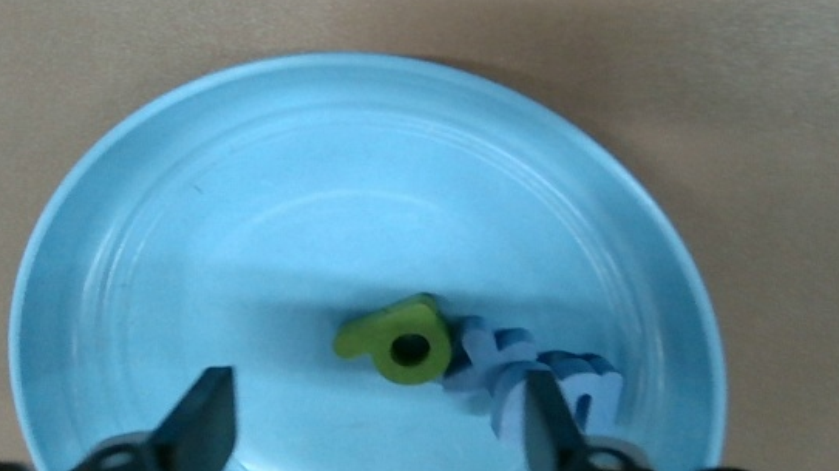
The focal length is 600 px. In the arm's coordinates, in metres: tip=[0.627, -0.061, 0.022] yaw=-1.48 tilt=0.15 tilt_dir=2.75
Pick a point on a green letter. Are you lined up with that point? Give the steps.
Green letter: at (399, 345)
Going straight down, the gripper lands at: (384, 386)
Error right in the picture ≈ 0.004 m
Error up in the picture ≈ 0.010 m
Picture right, in the arm's axes = (cos(yaw), sin(yaw)) = (cos(-1.48), sin(-1.48)) = (0.091, -0.996)
Picture up, in the arm's axes = (-sin(yaw), cos(yaw)) = (0.996, 0.091)
Move = error right × picture right + error up × picture up = 0.004 × (0.091, -0.996) + 0.010 × (0.996, 0.091) = (0.010, -0.003) m
Goal = tip + move = (0.627, -0.061) + (0.010, -0.003) = (0.637, -0.064) m
Distance to move = √(0.010² + (-0.003)²) = 0.010 m
Lined up (within 0.02 m)? 0.010 < 0.02, so yes
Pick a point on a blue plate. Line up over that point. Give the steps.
Blue plate: at (302, 164)
Going straight down, the gripper lands at: (384, 386)
Error right in the picture ≈ -0.022 m
Error up in the picture ≈ 0.065 m
Picture right, in the arm's axes = (cos(yaw), sin(yaw)) = (cos(-1.48), sin(-1.48)) = (0.091, -0.996)
Picture up, in the arm's axes = (-sin(yaw), cos(yaw)) = (0.996, 0.091)
Move = error right × picture right + error up × picture up = -0.022 × (0.091, -0.996) + 0.065 × (0.996, 0.091) = (0.063, 0.028) m
Goal = tip + move = (0.627, -0.061) + (0.063, 0.028) = (0.690, -0.033) m
Distance to move = √(0.063² + 0.028²) = 0.069 m
Lined up to begin with (within 0.02 m)? 0.069 ≥ 0.02, so no
